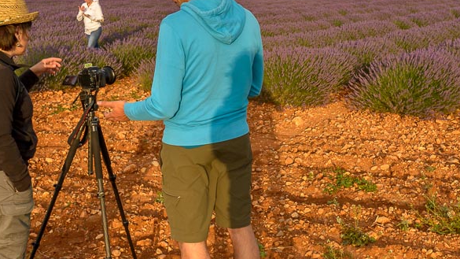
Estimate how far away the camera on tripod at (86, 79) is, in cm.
244.1
